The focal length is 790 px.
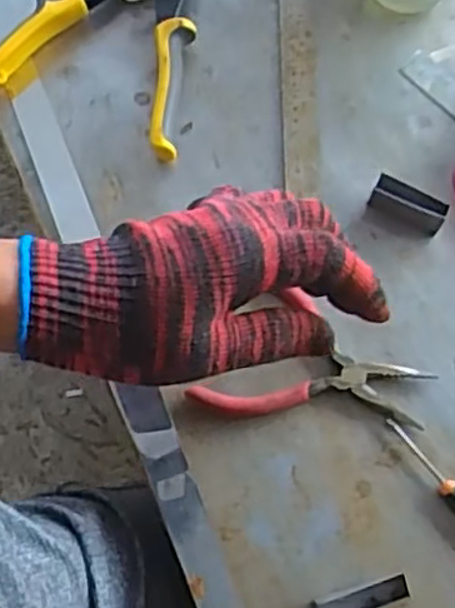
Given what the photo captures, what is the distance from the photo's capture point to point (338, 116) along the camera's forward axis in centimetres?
57.2

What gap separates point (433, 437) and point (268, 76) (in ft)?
0.940

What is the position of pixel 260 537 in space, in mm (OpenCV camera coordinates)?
(21, 142, 486)

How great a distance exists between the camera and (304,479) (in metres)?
0.497

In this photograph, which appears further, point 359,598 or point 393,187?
point 393,187

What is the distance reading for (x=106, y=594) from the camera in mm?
481

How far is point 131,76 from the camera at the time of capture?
0.592 meters

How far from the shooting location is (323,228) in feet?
1.215

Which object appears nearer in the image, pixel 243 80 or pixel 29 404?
pixel 243 80

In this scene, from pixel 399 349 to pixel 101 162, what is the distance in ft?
0.815

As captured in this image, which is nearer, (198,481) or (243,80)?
(198,481)

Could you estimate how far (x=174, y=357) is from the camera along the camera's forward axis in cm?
34.6

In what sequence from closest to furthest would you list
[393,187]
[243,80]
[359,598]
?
1. [359,598]
2. [393,187]
3. [243,80]

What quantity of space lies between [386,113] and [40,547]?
376 mm

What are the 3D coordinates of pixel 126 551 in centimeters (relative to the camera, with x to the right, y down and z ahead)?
(-6.3, 15.5, 50.6)

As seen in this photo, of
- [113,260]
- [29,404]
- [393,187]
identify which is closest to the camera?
[113,260]

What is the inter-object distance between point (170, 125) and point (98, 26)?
10.9cm

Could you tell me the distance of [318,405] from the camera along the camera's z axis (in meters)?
0.512

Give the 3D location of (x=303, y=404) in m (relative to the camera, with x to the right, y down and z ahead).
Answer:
(0.049, 0.065, 0.511)

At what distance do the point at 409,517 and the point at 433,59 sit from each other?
338 mm

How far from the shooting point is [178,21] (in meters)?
0.567

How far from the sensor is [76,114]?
23.05 inches

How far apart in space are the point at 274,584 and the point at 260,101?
1.096ft
